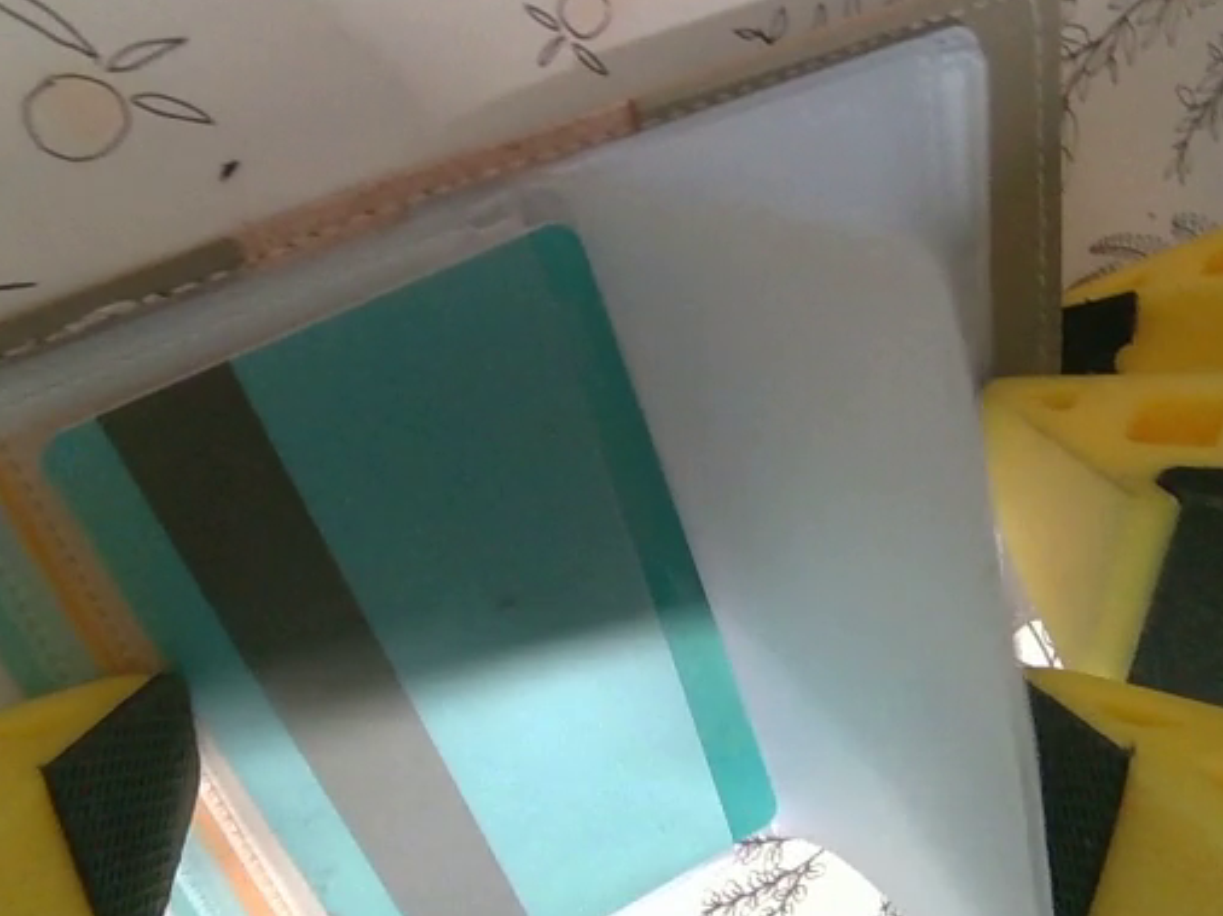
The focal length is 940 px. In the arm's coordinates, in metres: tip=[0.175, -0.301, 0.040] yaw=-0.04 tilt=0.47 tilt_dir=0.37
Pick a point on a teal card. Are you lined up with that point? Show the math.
Teal card: at (487, 588)
Going straight down, the gripper lands at: (526, 642)
Gap right in the picture: about -0.004 m
Gap up in the picture: about 0.008 m
Picture right, in the arm's axes = (cos(yaw), sin(yaw)) = (cos(-0.04), sin(-0.04)) = (0.999, -0.040)
Picture up, in the arm's axes = (-sin(yaw), cos(yaw)) = (0.040, 0.999)
Move = gap right * picture right + gap up * picture up = -0.004 * (0.999, -0.040) + 0.008 * (0.040, 0.999) = (-0.004, 0.008) m
Target = tip + move = (0.175, -0.301) + (-0.004, 0.008) = (0.171, -0.293) m
Distance to move = sqrt((-0.004)^2 + 0.008^2) = 0.009 m
Lined up (within 0.02 m)? 0.009 < 0.02, so yes
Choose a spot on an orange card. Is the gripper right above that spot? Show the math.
Orange card: at (39, 516)
Going straight down, the gripper lands at: (526, 642)
Gap right in the picture: about -0.047 m
Gap up in the picture: about 0.023 m
Picture right, in the arm's axes = (cos(yaw), sin(yaw)) = (cos(-0.04), sin(-0.04)) = (0.999, -0.040)
Picture up, in the arm's axes = (-sin(yaw), cos(yaw)) = (0.040, 0.999)
Move = gap right * picture right + gap up * picture up = -0.047 * (0.999, -0.040) + 0.023 * (0.040, 0.999) = (-0.046, 0.025) m
Target = tip + move = (0.175, -0.301) + (-0.046, 0.025) = (0.129, -0.276) m
Distance to move = sqrt((-0.046)^2 + 0.025^2) = 0.052 m
Lined up (within 0.02 m)? 0.052 >= 0.02, so no
